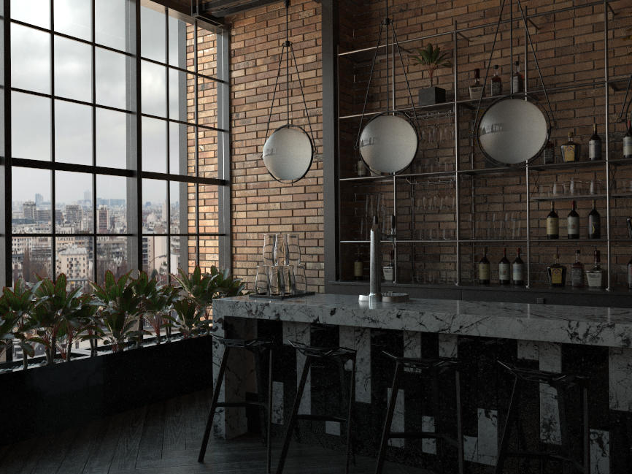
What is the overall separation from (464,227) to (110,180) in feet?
10.1

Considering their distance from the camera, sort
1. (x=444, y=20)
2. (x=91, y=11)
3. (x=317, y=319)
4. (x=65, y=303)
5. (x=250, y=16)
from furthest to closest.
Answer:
(x=250, y=16)
(x=444, y=20)
(x=91, y=11)
(x=65, y=303)
(x=317, y=319)

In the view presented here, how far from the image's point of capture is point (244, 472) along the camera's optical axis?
357 centimetres

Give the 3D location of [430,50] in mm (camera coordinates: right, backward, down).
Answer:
(977, -5574, -1594)

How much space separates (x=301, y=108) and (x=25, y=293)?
3.09 meters

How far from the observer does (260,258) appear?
21.1 feet

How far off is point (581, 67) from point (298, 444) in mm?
3605

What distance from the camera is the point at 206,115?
21.1 ft

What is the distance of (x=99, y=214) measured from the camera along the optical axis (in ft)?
17.5

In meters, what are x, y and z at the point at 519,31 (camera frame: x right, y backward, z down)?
(1.69, -5.44, -1.71)

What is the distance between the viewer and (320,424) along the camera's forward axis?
157 inches

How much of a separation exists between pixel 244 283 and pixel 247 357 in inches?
80.8

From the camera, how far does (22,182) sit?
4752mm

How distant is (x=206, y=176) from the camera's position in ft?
21.1

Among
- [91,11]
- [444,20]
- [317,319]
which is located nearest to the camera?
[317,319]

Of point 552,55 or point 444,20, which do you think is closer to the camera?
point 552,55

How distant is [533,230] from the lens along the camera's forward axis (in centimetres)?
538

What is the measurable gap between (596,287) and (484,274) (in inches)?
33.7

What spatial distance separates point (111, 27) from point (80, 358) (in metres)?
2.80

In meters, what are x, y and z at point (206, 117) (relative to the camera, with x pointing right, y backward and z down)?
(-1.10, -6.43, -1.20)

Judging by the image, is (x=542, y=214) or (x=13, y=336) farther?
(x=542, y=214)

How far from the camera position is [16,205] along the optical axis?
471cm
